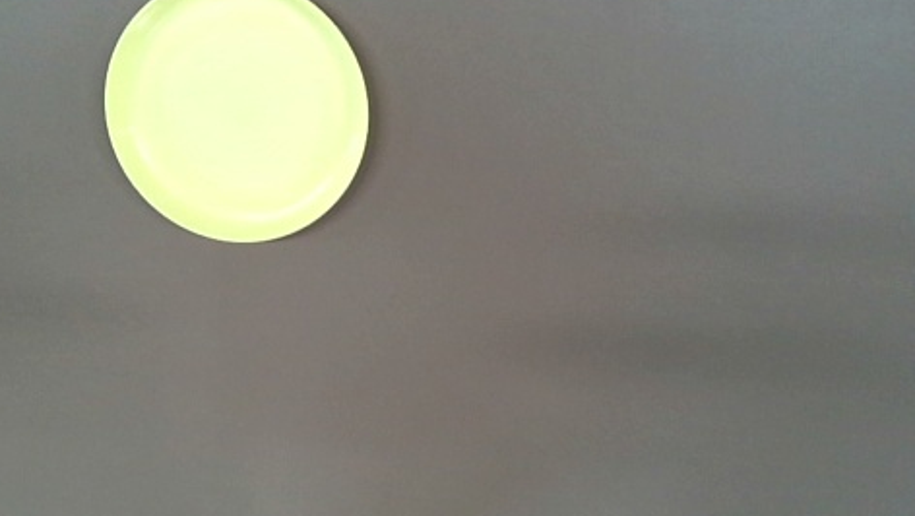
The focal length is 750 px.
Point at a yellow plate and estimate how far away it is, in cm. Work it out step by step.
Position in the image: (237, 109)
Edge pixels: (140, 11), (333, 204)
Size in the image = √((333 − 140)² + (204 − 11)²) = 273 px
Physical size ≈ 18.8 cm
Depth = focal length × physical size / size in the image = 750 × 18.8 / 273 = 51.6 cm
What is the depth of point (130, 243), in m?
0.581
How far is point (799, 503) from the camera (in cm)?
64.0
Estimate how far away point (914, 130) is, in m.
0.533
